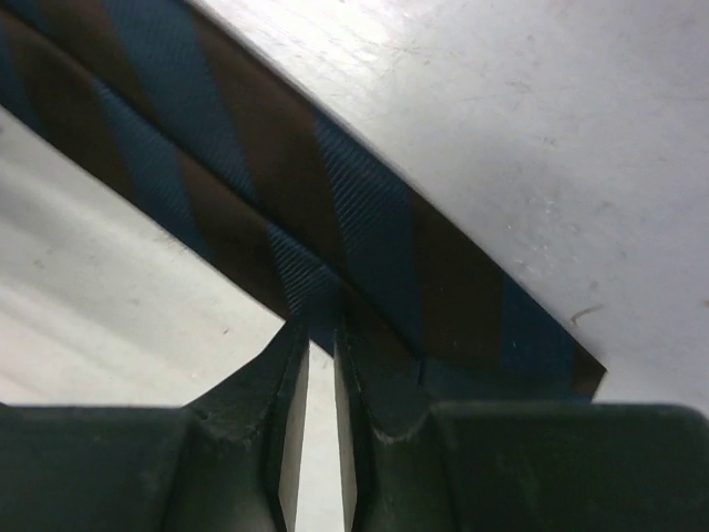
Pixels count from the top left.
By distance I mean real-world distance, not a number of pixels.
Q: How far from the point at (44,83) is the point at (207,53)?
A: 4.9 cm.
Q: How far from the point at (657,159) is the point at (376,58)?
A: 5.8 cm.
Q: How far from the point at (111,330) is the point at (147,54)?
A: 13.7 cm.
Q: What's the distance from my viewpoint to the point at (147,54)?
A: 10.6 cm.
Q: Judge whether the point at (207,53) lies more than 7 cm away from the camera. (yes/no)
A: Yes.
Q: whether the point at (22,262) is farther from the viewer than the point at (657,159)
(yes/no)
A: Yes.
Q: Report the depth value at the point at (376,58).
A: 9.7 cm.
